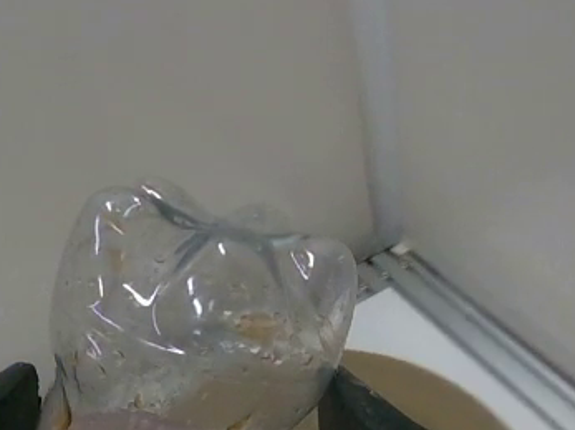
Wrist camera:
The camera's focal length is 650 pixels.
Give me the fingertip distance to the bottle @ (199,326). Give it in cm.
2.6 centimetres
